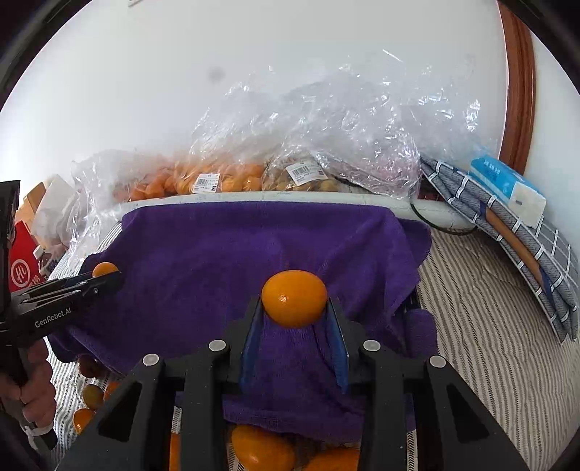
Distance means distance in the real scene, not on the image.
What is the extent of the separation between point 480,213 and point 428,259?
95mm

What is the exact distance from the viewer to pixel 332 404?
0.115m

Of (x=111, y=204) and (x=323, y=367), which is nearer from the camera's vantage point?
(x=323, y=367)

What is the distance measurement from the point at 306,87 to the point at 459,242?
1.065ft

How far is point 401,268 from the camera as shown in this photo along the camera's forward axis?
16.5 centimetres

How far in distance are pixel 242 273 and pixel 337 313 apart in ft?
0.421

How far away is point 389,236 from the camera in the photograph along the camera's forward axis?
20.1cm

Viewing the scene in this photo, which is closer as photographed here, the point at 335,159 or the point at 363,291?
the point at 363,291

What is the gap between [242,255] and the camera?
0.736 feet

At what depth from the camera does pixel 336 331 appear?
0.087 metres

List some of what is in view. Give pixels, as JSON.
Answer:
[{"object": "tissue pack", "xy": [508, 188]}, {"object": "red carton", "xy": [22, 261]}, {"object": "striped quilt", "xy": [489, 344]}]

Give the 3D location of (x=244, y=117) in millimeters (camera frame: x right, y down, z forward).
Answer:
(-83, -217, 326)

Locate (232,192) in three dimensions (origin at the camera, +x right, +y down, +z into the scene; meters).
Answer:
(-0.081, -0.071, 0.282)

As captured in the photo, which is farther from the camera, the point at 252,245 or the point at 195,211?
the point at 195,211

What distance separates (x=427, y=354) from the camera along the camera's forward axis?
4.30 inches

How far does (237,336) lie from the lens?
0.269 ft

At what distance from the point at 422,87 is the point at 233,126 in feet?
0.972

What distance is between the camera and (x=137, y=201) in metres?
0.302
